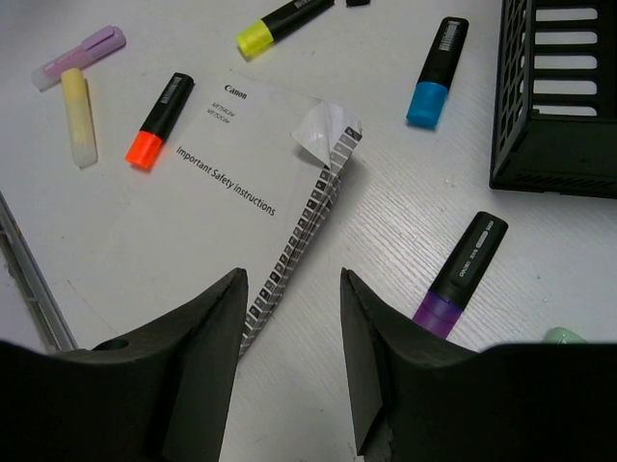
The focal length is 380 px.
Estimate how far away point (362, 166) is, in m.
0.323
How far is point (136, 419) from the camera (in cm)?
5.8
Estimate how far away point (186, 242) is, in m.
0.334
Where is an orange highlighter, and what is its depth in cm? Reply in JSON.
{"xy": [155, 130], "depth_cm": 36.6}
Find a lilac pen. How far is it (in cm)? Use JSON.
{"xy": [106, 40], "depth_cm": 41.9}
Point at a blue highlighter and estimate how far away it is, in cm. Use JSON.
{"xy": [431, 89], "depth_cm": 31.0}
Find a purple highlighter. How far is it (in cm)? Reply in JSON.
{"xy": [453, 288], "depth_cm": 26.5}
